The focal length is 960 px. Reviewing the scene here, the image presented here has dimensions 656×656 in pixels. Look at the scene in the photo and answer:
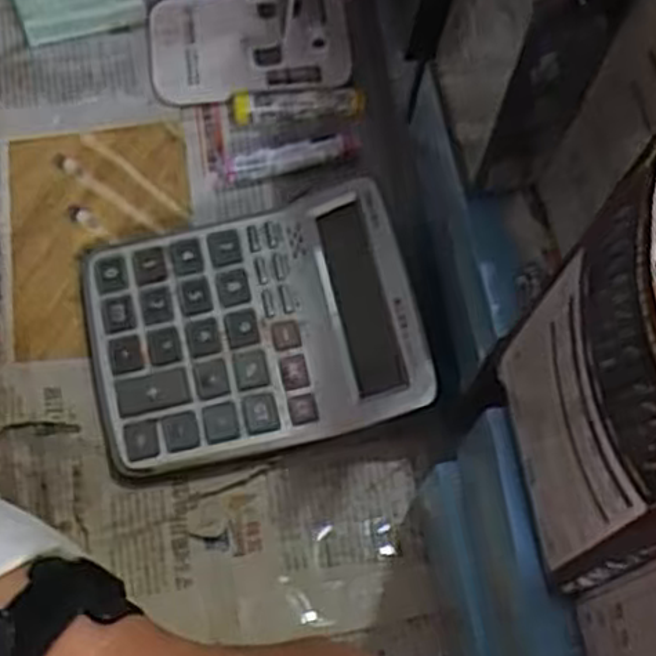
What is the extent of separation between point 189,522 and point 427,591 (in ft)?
0.412

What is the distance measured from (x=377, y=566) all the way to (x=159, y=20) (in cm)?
35.6

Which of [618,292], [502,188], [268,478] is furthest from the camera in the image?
[268,478]

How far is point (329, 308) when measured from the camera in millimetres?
513

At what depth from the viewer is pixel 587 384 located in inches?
11.82

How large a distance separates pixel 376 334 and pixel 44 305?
18.2 centimetres

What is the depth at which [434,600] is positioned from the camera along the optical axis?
1.566 ft

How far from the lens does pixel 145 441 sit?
0.479 metres

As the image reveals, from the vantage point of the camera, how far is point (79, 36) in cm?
59.9

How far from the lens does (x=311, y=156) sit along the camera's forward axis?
0.573 m

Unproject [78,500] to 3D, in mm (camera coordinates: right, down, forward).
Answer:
(-129, 89, 479)

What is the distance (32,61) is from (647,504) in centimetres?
46.2

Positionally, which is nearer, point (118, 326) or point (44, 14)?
point (118, 326)

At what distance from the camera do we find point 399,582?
18.98 inches

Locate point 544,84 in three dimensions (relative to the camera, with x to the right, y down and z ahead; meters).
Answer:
(0.080, -0.090, 0.389)

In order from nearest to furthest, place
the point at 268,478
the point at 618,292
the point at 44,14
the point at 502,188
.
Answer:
the point at 618,292, the point at 502,188, the point at 268,478, the point at 44,14

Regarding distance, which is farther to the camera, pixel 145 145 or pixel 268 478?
pixel 145 145

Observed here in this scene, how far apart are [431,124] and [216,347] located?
17.9cm

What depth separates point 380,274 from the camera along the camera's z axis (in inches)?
19.95

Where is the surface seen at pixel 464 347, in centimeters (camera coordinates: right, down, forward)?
(6.6, 1.1, 48.2)

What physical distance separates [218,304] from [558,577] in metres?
0.236

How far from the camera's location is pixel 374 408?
483mm

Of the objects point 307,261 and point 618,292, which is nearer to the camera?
point 618,292
